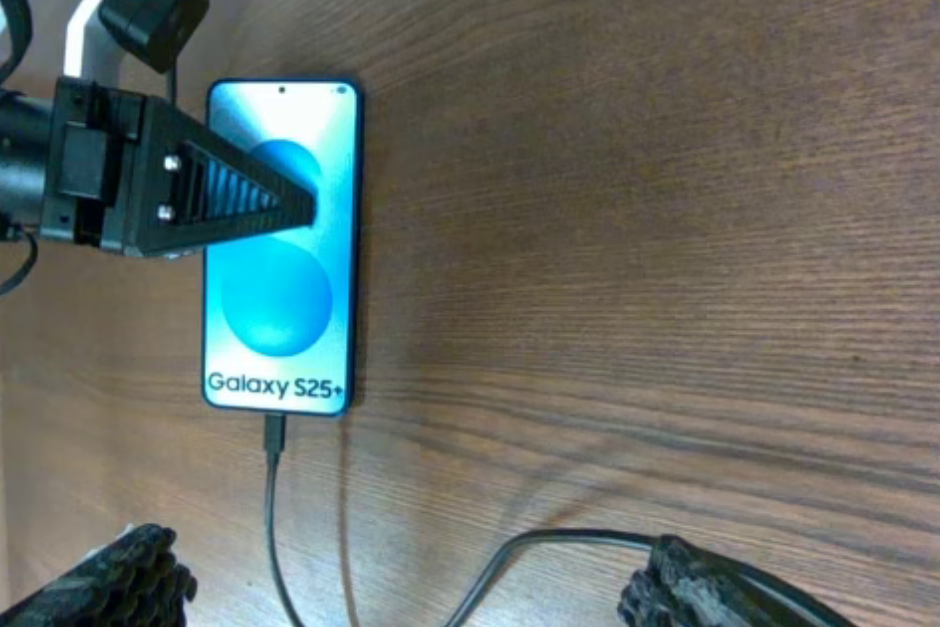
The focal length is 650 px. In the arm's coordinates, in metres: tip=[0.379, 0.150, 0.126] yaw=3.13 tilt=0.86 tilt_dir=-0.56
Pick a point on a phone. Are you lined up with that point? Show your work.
Phone: pixel (281, 281)
Going straight down, the gripper lands at: (738, 437)
Gap right in the picture ≈ -0.198 m
Gap up in the picture ≈ 0.051 m
Picture right, in the arm's axes = (cos(yaw), sin(yaw)) = (cos(3.13), sin(3.13)) = (-1.000, 0.012)
Picture up, in the arm's axes = (-sin(yaw), cos(yaw)) = (-0.012, -1.000)
Move = gap right × picture right + gap up × picture up = -0.198 × (-1.000, 0.012) + 0.051 × (-0.012, -1.000) = (0.197, -0.053) m
Target = tip + move = (0.379, 0.150) + (0.197, -0.053) = (0.576, 0.097) m
Distance to move = √(0.197² + (-0.053)²) = 0.204 m
Lined up (within 0.02 m)? 0.204 ≥ 0.02, so no
